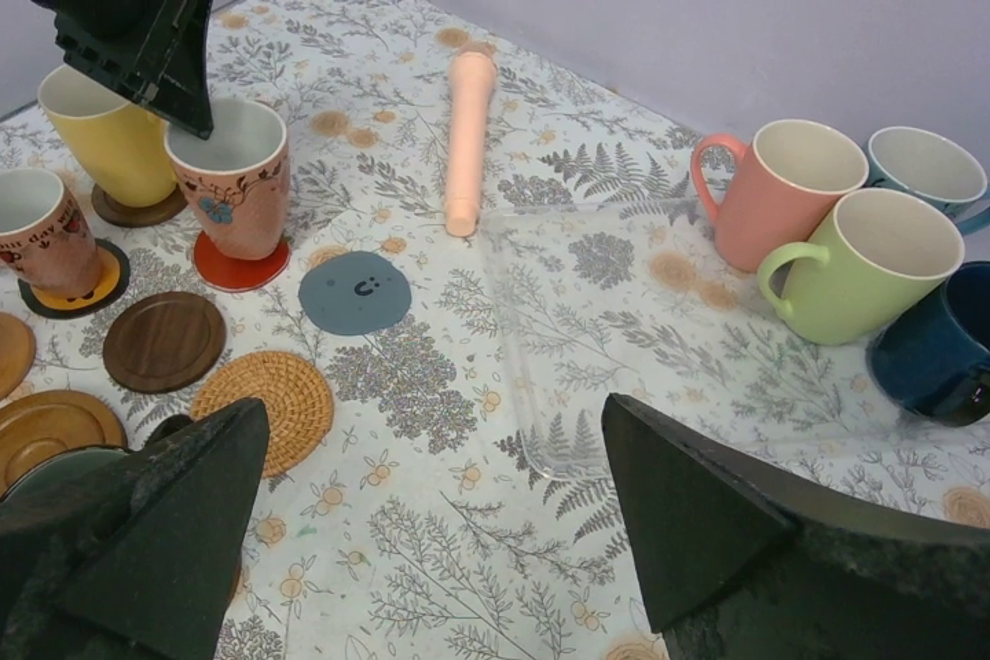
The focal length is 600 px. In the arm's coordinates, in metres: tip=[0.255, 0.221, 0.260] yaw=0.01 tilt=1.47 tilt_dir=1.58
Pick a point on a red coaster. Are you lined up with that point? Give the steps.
Red coaster: pixel (235, 275)
Going straight down, the gripper lands at: (433, 602)
Error right in the image ≈ -0.165 m
Error up in the image ≈ 0.246 m
Image right, in the arm's axes = (cos(yaw), sin(yaw)) = (cos(0.01), sin(0.01)) = (1.000, 0.010)
Image up, in the arm's axes = (-sin(yaw), cos(yaw)) = (-0.010, 1.000)
Move = error right · image right + error up · image up = -0.165 · (1.000, 0.010) + 0.246 · (-0.010, 1.000) = (-0.167, 0.244) m
Goal = tip + move = (0.255, 0.221) + (-0.167, 0.244) = (0.088, 0.465) m
Distance to move = √((-0.167)² + 0.244²) = 0.296 m
Lined up (within 0.02 m)? 0.296 ≥ 0.02, so no
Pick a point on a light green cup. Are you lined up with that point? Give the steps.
Light green cup: pixel (854, 275)
Going straight down, the gripper lands at: (433, 602)
Error right in the image ≈ 0.278 m
Error up in the image ≈ 0.186 m
Image right, in the arm's axes = (cos(yaw), sin(yaw)) = (cos(0.01), sin(0.01)) = (1.000, 0.010)
Image up, in the arm's axes = (-sin(yaw), cos(yaw)) = (-0.010, 1.000)
Move = error right · image right + error up · image up = 0.278 · (1.000, 0.010) + 0.186 · (-0.010, 1.000) = (0.276, 0.189) m
Goal = tip + move = (0.255, 0.221) + (0.276, 0.189) = (0.531, 0.410) m
Distance to move = √(0.276² + 0.189²) = 0.335 m
Lined up (within 0.02 m)? 0.335 ≥ 0.02, so no
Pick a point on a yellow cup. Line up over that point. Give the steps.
Yellow cup: pixel (109, 131)
Going straight down, the gripper lands at: (433, 602)
Error right in the image ≈ -0.246 m
Error up in the image ≈ 0.307 m
Image right, in the arm's axes = (cos(yaw), sin(yaw)) = (cos(0.01), sin(0.01)) = (1.000, 0.010)
Image up, in the arm's axes = (-sin(yaw), cos(yaw)) = (-0.010, 1.000)
Move = error right · image right + error up · image up = -0.246 · (1.000, 0.010) + 0.307 · (-0.010, 1.000) = (-0.249, 0.305) m
Goal = tip + move = (0.255, 0.221) + (-0.249, 0.305) = (0.006, 0.526) m
Distance to move = √((-0.249)² + 0.305²) = 0.394 m
Lined up to begin with (within 0.02 m)? 0.394 ≥ 0.02, so no
